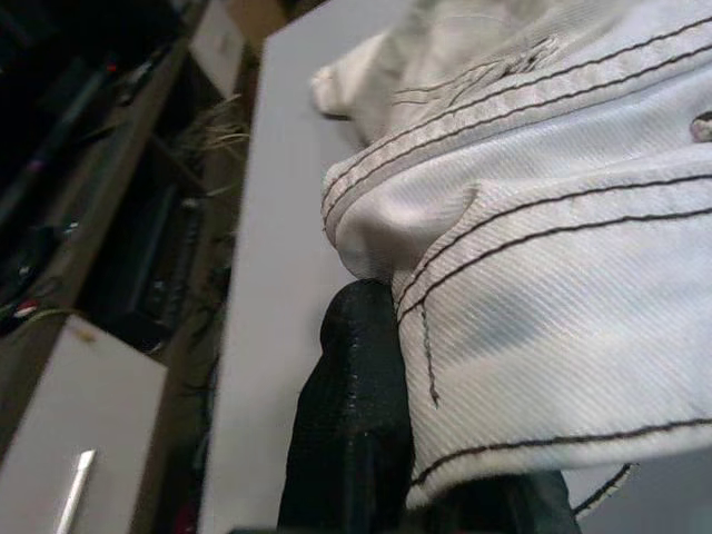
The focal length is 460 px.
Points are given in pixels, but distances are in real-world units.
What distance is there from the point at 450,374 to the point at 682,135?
58 millimetres

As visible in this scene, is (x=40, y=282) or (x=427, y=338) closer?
(x=427, y=338)

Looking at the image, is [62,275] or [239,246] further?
[62,275]

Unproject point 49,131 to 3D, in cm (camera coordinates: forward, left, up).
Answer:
(92.1, 63.5, 28.4)

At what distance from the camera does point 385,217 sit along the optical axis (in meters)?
0.080

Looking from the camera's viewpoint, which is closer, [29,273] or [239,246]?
[239,246]

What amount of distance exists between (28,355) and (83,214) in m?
0.281

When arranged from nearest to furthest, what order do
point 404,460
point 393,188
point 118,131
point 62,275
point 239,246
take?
1. point 404,460
2. point 393,188
3. point 239,246
4. point 62,275
5. point 118,131

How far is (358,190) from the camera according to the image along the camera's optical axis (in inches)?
3.35

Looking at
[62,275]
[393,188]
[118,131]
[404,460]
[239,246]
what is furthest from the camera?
[118,131]

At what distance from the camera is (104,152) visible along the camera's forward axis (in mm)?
907

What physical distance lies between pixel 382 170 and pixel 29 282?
812mm

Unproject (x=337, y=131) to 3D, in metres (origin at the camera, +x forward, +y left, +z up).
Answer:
(0.342, 0.016, 0.104)

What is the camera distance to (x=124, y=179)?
2.769 ft

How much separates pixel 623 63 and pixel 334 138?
275mm

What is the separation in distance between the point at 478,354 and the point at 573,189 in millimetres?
27

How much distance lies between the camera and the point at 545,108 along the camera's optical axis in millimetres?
77

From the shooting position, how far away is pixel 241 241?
31.2cm

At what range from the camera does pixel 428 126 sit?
8.3cm

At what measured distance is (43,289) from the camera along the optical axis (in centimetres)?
67.6

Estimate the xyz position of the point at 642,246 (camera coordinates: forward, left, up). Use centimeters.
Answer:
(5.6, -3.6, 0.3)

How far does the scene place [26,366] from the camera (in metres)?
0.592

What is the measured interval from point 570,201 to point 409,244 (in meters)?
0.027
